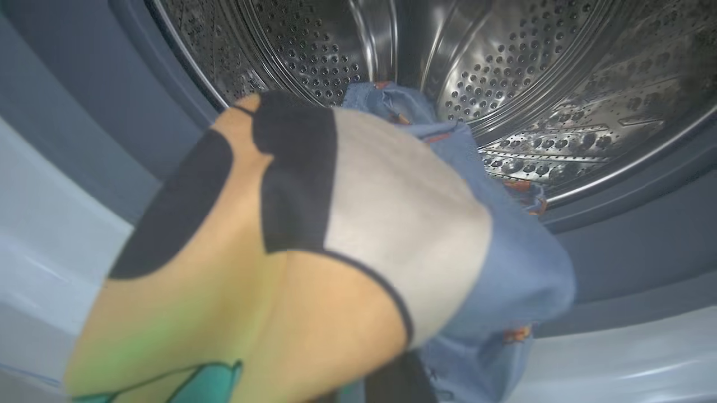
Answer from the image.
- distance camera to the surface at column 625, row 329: 126 millimetres
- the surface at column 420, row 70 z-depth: 340 millimetres
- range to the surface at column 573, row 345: 139 millimetres
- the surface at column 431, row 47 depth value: 325 millimetres
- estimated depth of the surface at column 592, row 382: 150 millimetres
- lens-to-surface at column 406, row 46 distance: 329 millimetres
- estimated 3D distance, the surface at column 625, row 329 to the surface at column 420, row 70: 310 millimetres
